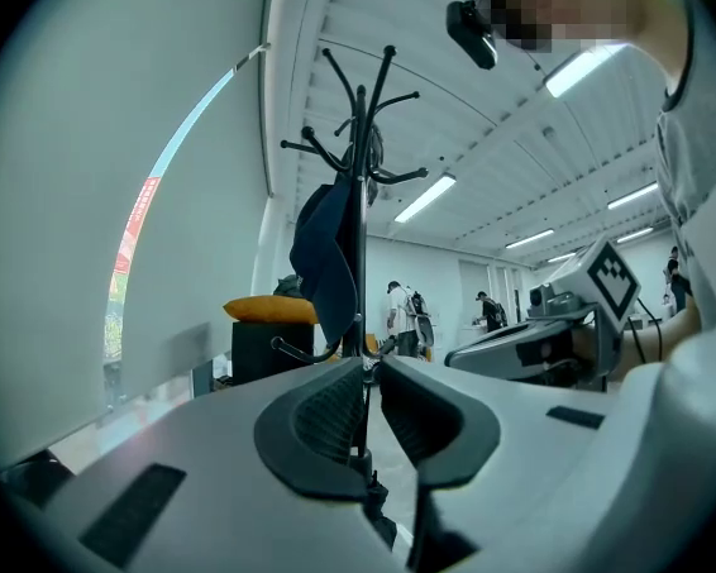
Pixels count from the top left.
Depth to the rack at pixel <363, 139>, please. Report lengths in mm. Close to 303 millimetres.
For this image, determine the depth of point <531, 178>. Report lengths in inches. It's about 73.1 inches away.
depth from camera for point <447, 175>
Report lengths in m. About 1.705 metres from the camera.
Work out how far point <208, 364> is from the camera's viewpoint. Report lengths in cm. About 104.3 centimetres.
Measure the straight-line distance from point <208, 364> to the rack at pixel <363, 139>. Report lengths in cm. Looks like 147.3 centimetres.
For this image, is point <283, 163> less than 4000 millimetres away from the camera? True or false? true
